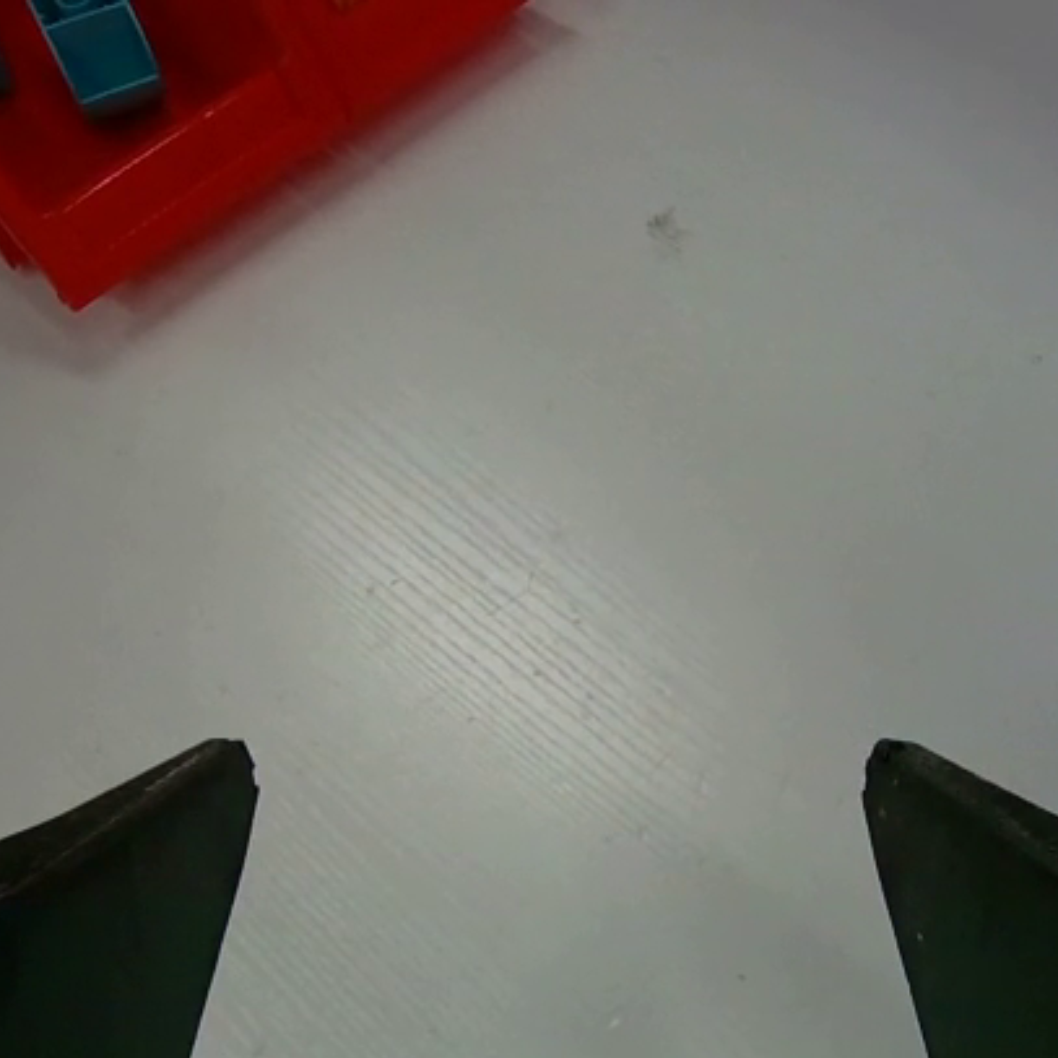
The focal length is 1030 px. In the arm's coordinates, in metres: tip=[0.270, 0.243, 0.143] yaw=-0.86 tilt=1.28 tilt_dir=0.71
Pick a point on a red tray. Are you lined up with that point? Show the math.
Red tray: pixel (84, 201)
Going straight down, the gripper lands at: (547, 913)
Error right in the picture ≈ -0.148 m
Error up in the picture ≈ 0.209 m
Picture right, in the arm's axes = (cos(yaw), sin(yaw)) = (cos(-0.86), sin(-0.86)) = (0.652, -0.758)
Picture up, in the arm's axes = (-sin(yaw), cos(yaw)) = (0.758, 0.652)
Move = error right · picture right + error up · picture up = -0.148 · (0.652, -0.758) + 0.209 · (0.758, 0.652) = (0.062, 0.248) m
Goal = tip + move = (0.270, 0.243) + (0.062, 0.248) = (0.332, 0.491) m
Length of the move = √(0.062² + 0.248²) = 0.256 m
Lined up (within 0.02 m)? 0.256 ≥ 0.02, so no
